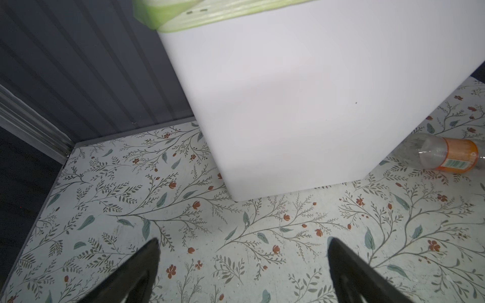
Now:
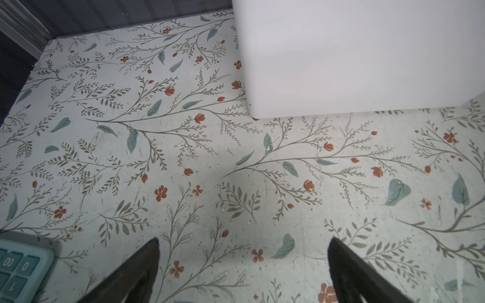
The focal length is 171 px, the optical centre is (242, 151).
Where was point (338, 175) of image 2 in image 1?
[294, 238]
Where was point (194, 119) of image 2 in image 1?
[192, 206]
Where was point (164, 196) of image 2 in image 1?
[174, 273]
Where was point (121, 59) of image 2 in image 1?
[133, 161]
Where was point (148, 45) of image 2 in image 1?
[153, 148]
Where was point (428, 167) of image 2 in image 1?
[349, 224]
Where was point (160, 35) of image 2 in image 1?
[162, 139]
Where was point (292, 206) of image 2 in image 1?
[266, 267]
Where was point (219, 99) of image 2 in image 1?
[209, 188]
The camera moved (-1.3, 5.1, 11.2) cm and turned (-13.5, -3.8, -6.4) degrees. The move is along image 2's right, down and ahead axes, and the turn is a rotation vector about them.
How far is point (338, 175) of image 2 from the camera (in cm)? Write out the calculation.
In image 1: (294, 238)
Lens distortion: small, but non-square pixels can throw off triangulation
Estimated depth ≈ 19.2 cm
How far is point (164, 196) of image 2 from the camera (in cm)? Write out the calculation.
In image 1: (174, 273)
Lens distortion: small, but non-square pixels can throw off triangulation
Estimated depth ≈ 20.3 cm
